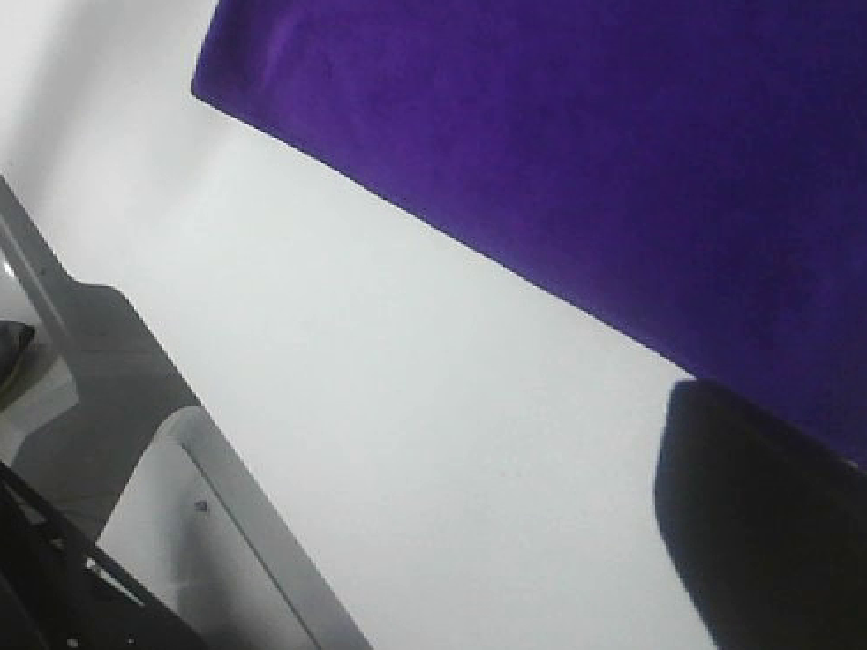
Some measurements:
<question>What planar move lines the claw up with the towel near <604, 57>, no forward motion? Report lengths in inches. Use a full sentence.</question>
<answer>To center the towel near <604, 57> on the tool axis, the gripper moves 3.5 in to the right and 0.9 in up.</answer>
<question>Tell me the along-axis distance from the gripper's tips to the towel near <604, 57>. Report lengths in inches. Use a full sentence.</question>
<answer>The along-axis distance from the fingertips to the towel near <604, 57> works out to 6.4 in.</answer>
